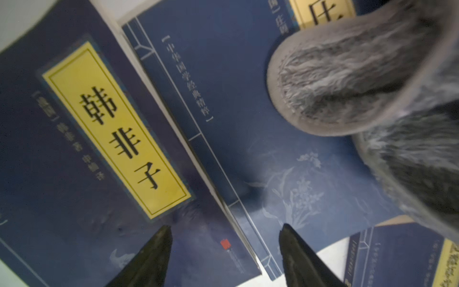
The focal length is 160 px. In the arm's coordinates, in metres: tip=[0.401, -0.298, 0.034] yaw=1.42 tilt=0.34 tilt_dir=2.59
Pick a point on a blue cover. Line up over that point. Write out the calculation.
Blue cover: pixel (287, 175)
Spot straight below the gripper: (224, 213)
Error right in the picture ≈ 0.047 m
Error up in the picture ≈ 0.022 m
Picture right, in the arm's axes = (cos(yaw), sin(yaw)) = (cos(1.42), sin(1.42)) = (0.150, 0.989)
Picture up, in the arm's axes = (-sin(yaw), cos(yaw)) = (-0.989, 0.150)
Move = error right · picture right + error up · picture up = 0.047 · (0.150, 0.989) + 0.022 · (-0.989, 0.150) = (-0.015, 0.050) m
Target = tip + move = (0.401, -0.298) + (-0.015, 0.050) = (0.386, -0.248) m
Distance to move = √((-0.015)² + 0.050²) = 0.052 m
Lined up before the move (within 0.02 m)? 0.052 ≥ 0.02, so no
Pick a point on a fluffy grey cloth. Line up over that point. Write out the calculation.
Fluffy grey cloth: pixel (365, 76)
Spot straight below the gripper: (224, 213)
Error right in the picture ≈ 0.068 m
Error up in the picture ≈ 0.082 m
Picture right, in the arm's axes = (cos(yaw), sin(yaw)) = (cos(1.42), sin(1.42)) = (0.150, 0.989)
Picture up, in the arm's axes = (-sin(yaw), cos(yaw)) = (-0.989, 0.150)
Move = error right · picture right + error up · picture up = 0.068 · (0.150, 0.989) + 0.082 · (-0.989, 0.150) = (-0.071, 0.080) m
Target = tip + move = (0.401, -0.298) + (-0.071, 0.080) = (0.330, -0.218) m
Distance to move = √((-0.071)² + 0.080²) = 0.107 m
Lined up before the move (within 0.02 m)? 0.107 ≥ 0.02, so no
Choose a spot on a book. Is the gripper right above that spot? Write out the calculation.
Book: pixel (104, 176)
Spot straight below the gripper: (224, 213)
Error right in the picture ≈ -0.075 m
Error up in the picture ≈ 0.030 m
Picture right, in the arm's axes = (cos(yaw), sin(yaw)) = (cos(1.42), sin(1.42)) = (0.150, 0.989)
Picture up, in the arm's axes = (-sin(yaw), cos(yaw)) = (-0.989, 0.150)
Move = error right · picture right + error up · picture up = -0.075 · (0.150, 0.989) + 0.030 · (-0.989, 0.150) = (-0.041, -0.070) m
Target = tip + move = (0.401, -0.298) + (-0.041, -0.070) = (0.360, -0.368) m
Distance to move = √((-0.041)² + (-0.070)²) = 0.081 m
Lined up (within 0.02 m)? 0.081 ≥ 0.02, so no
